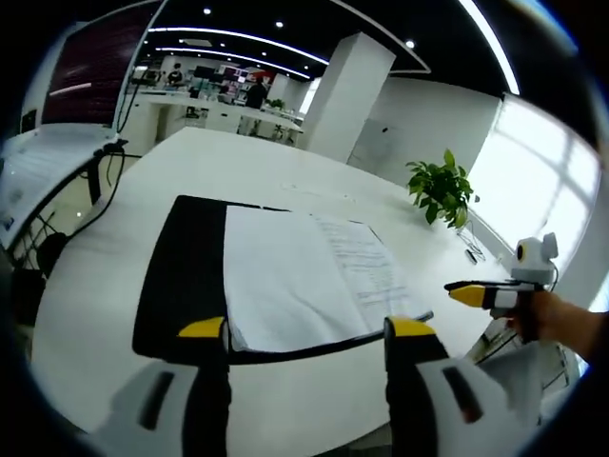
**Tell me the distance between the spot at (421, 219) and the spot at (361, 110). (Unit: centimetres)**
241.9 cm.

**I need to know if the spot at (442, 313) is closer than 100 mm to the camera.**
No.

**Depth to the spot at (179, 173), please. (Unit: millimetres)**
417 mm.

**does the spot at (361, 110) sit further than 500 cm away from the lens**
No.

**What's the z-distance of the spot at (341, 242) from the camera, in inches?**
15.9 in.

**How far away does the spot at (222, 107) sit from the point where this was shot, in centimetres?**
187.5 cm.

